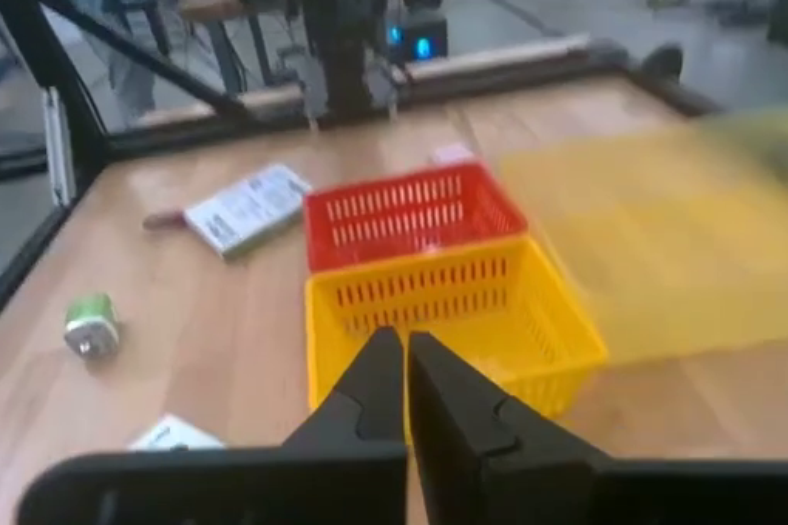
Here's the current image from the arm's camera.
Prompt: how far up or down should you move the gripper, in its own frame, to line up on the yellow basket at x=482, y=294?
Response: down 0.080 metres

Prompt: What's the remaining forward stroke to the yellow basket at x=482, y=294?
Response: 0.232 metres

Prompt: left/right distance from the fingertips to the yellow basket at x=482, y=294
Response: right 0.070 metres

